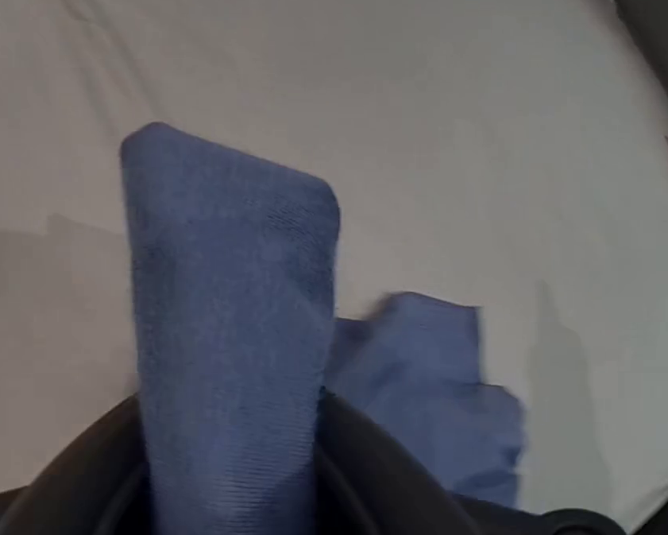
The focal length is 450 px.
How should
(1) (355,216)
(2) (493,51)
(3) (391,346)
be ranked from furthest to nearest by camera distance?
(2) (493,51) → (1) (355,216) → (3) (391,346)

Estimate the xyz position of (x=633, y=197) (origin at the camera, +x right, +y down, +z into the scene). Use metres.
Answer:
(0.493, -0.084, 0.641)

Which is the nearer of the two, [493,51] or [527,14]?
[493,51]

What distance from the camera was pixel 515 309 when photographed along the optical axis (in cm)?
41.3

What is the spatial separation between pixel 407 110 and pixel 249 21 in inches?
6.97

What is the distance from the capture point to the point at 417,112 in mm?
431

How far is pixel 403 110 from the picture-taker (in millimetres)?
423

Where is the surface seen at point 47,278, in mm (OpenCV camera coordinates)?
(-166, 13, 230)

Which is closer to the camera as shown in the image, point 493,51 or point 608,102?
point 493,51

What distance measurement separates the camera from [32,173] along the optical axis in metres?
0.24

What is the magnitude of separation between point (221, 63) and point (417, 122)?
0.20 metres

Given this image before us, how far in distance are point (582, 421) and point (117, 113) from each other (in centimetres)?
52.1

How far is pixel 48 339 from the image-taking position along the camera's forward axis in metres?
0.22

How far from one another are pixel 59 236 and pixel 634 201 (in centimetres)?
77.3

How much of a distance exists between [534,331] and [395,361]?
19.3 cm

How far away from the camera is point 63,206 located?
246 mm

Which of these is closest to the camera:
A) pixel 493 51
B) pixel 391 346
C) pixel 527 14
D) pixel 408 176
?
pixel 391 346

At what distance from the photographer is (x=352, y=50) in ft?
1.37

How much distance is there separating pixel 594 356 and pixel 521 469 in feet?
0.56

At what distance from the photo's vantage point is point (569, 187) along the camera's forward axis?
537 mm

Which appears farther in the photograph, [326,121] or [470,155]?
[470,155]

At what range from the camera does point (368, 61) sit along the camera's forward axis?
42.2 centimetres

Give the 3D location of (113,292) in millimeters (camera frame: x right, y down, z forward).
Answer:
(-130, 19, 249)
